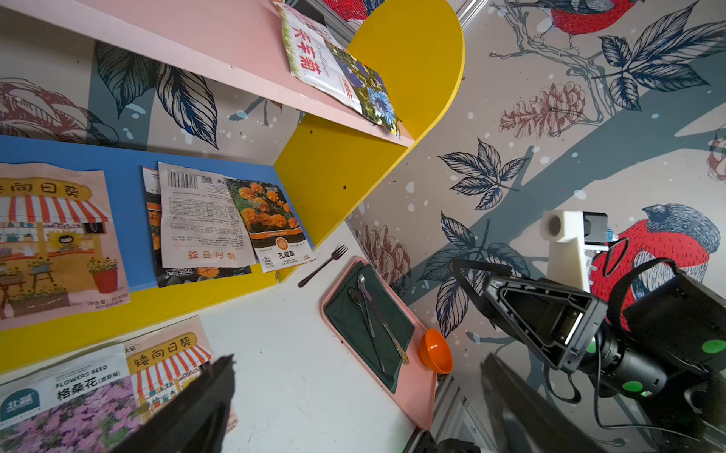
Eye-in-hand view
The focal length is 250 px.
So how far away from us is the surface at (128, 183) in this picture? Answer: 33.3 centimeters
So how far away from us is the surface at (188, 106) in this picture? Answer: 52.2 centimeters
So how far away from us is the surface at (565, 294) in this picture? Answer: 21.3 centimeters
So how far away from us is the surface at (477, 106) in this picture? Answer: 68.9 centimeters
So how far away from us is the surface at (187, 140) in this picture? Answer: 57.3 centimeters
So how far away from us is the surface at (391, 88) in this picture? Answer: 38.0 centimeters
